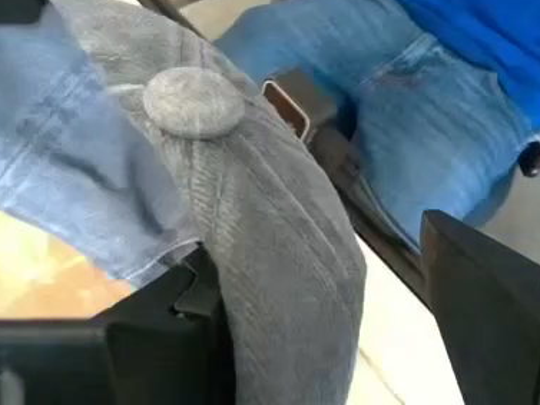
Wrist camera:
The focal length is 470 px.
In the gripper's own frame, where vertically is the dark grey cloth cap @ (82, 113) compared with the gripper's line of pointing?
up 0.021 meters
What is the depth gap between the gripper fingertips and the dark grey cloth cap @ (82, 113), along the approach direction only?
0.028 meters
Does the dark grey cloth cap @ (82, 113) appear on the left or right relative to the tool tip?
left
